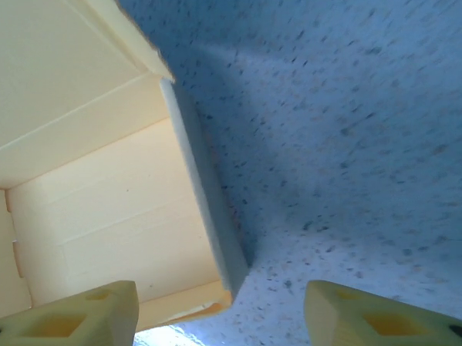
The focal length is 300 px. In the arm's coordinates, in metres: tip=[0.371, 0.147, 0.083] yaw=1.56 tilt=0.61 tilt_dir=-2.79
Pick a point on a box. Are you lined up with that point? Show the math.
Box: pixel (87, 147)
Going straight down, the gripper lands at: (244, 270)
Offset right in the picture ≈ -0.099 m
Offset up in the picture ≈ 0.067 m
Picture right, in the arm's axes = (cos(yaw), sin(yaw)) = (cos(1.56), sin(1.56)) = (0.011, 1.000)
Picture up, in the arm's axes = (-sin(yaw), cos(yaw)) = (-1.000, 0.011)
Move = offset right · picture right + offset up · picture up = -0.099 · (0.011, 1.000) + 0.067 · (-1.000, 0.011) = (-0.068, -0.098) m
Goal = tip + move = (0.371, 0.147) + (-0.068, -0.098) = (0.303, 0.049) m
Distance to move = √((-0.068)² + (-0.098)²) = 0.119 m
Lined up (within 0.02 m)? 0.119 ≥ 0.02, so no
